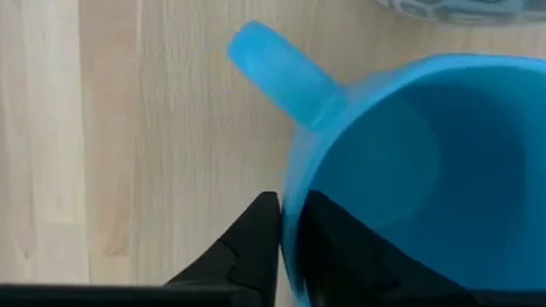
The depth of the light blue mug near (447, 197) is 16.2 centimeters.
Measured from the camera, the closer of the surface at (459, 144) and the handle near (280, 70) is the handle near (280, 70).
Looking at the surface at (22, 240) and the surface at (380, 291), the one further back is the surface at (22, 240).
